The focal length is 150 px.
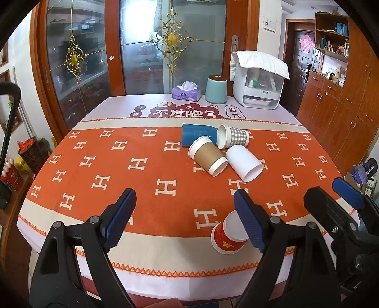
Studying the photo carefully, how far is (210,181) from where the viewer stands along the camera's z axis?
1.189 ft

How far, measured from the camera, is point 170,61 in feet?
2.518

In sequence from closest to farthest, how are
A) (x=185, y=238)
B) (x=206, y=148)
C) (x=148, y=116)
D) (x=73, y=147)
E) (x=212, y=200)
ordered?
(x=185, y=238), (x=212, y=200), (x=206, y=148), (x=73, y=147), (x=148, y=116)

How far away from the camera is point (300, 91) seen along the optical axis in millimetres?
2381

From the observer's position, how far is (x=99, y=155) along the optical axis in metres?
0.422

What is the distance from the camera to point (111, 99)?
817 mm

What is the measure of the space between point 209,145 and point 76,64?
1.122 m

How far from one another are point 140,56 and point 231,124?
674 millimetres

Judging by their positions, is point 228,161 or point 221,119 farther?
point 221,119

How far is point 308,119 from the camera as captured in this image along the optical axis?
1809 mm

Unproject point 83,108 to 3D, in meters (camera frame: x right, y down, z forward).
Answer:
(-0.923, -0.364, 1.026)

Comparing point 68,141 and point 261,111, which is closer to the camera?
point 68,141

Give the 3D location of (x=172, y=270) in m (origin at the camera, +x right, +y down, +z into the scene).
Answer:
(-0.026, 0.222, 0.199)

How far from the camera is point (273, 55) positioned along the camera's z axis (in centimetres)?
67.7

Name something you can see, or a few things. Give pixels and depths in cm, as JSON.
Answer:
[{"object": "white appliance", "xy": [258, 85], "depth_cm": 66.1}, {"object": "orange patterned cloth", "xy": [118, 165], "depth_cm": 39.2}, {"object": "teal canister", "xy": [216, 89], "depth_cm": 69.7}, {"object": "tissue box", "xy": [186, 92], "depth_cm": 74.2}]

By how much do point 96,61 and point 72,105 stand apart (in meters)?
0.511

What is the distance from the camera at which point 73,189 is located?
311 millimetres

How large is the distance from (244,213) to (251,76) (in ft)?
2.469
